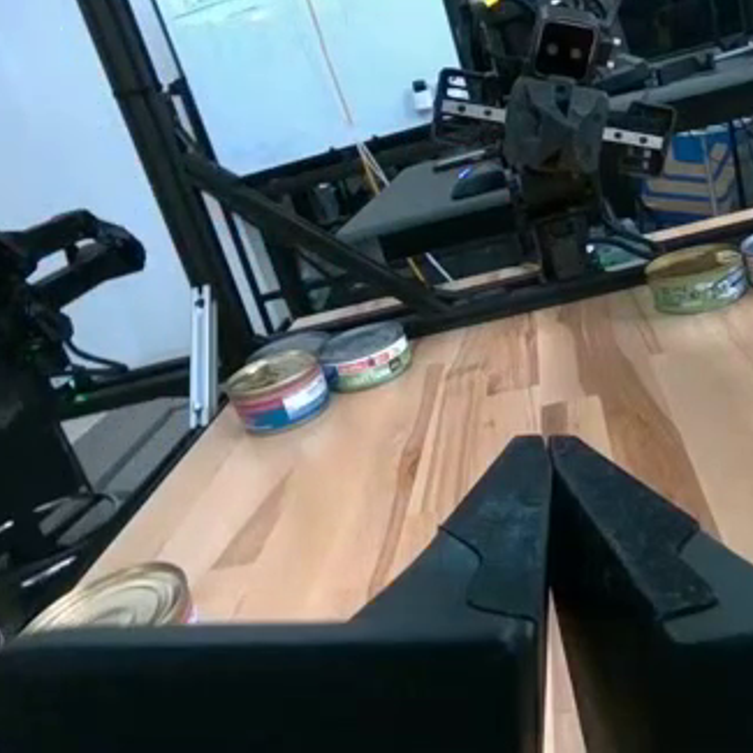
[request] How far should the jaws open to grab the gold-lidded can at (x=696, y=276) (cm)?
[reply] My estimate is 8.0 centimeters.
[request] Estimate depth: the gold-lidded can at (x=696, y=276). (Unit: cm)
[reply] It's about 64.5 centimeters away.
